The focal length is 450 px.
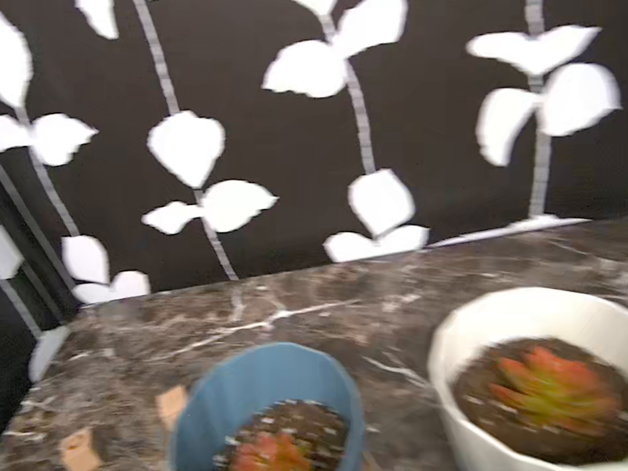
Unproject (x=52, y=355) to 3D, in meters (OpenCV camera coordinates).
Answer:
(-0.391, 0.168, 0.617)

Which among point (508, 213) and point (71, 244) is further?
point (71, 244)

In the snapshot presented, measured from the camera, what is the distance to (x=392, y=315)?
0.542m

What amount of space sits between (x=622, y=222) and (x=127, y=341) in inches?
25.79

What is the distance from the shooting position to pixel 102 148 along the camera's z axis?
594 millimetres

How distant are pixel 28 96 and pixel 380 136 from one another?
18.20 inches

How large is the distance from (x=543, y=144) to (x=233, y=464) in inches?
19.39

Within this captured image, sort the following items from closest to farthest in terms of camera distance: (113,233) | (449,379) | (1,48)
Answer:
(449,379), (1,48), (113,233)

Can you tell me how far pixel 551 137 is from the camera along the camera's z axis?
1.879ft

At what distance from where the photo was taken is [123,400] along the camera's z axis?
520 millimetres

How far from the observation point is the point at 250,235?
66.2 centimetres

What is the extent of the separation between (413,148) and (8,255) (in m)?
0.607

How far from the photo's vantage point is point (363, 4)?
1.630 feet

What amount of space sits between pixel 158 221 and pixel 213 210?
0.296ft

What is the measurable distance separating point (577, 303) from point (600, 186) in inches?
13.47

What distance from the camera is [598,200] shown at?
617 millimetres

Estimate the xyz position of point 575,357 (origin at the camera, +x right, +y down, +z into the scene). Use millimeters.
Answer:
(182, 82, 334)

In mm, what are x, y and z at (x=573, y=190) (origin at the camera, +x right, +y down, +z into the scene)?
(324, -52, 610)

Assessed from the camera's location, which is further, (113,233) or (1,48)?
(113,233)

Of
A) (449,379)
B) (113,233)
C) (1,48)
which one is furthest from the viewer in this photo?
(113,233)

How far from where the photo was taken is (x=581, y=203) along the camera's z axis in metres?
0.621

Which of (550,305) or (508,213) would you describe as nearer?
(550,305)

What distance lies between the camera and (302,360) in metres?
0.357
